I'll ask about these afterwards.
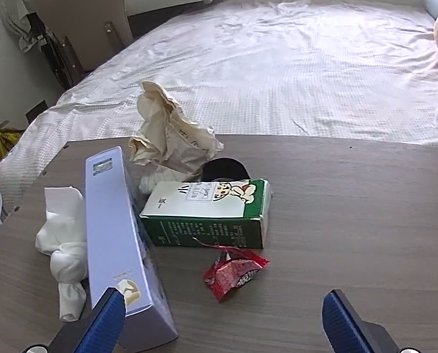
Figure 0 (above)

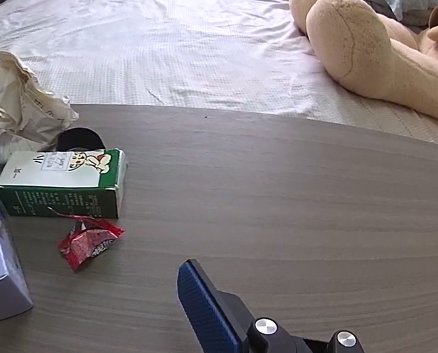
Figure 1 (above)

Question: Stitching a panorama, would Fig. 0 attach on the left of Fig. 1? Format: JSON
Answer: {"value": "yes"}

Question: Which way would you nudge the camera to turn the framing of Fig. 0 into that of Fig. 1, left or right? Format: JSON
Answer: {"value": "right"}

